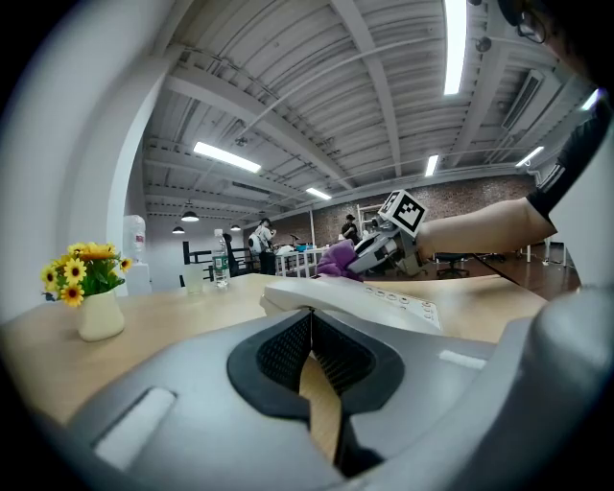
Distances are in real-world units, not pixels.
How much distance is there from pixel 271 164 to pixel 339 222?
2903 mm

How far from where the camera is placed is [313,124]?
2.235 m

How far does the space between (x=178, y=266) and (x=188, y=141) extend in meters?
4.170

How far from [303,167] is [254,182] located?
4.587 feet

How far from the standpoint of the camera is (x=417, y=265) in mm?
250

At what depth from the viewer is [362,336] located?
6.6 cm

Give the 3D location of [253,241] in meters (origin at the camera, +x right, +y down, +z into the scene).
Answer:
(-1.120, -0.038, 2.872)

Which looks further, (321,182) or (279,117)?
(321,182)

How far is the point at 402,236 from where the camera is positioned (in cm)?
23.1

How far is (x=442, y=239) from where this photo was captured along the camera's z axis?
217 millimetres

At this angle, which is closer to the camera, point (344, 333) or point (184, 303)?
point (344, 333)

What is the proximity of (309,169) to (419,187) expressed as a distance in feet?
11.470

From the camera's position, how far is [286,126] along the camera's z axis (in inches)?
81.08

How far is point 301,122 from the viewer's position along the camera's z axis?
2.175 m

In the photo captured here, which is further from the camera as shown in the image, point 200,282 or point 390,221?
point 200,282

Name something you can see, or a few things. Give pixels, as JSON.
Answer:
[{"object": "phone", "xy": [354, 299]}]

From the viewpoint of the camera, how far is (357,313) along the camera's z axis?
0.120 metres

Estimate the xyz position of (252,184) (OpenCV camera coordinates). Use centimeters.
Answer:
(-151.1, -159.9, 365.5)
